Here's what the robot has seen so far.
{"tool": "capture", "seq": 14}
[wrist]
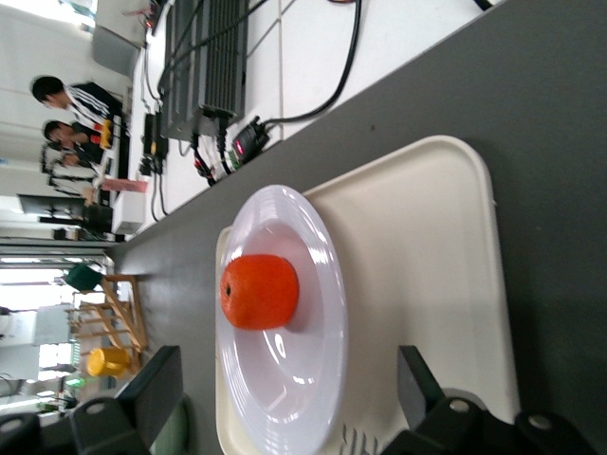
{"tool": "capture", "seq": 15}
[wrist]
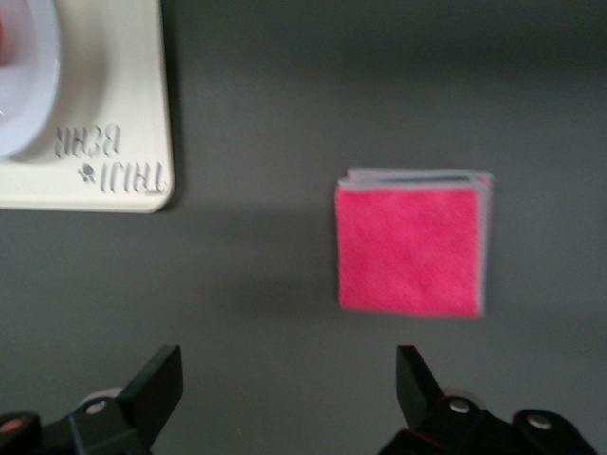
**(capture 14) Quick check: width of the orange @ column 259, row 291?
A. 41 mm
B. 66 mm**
B. 66 mm

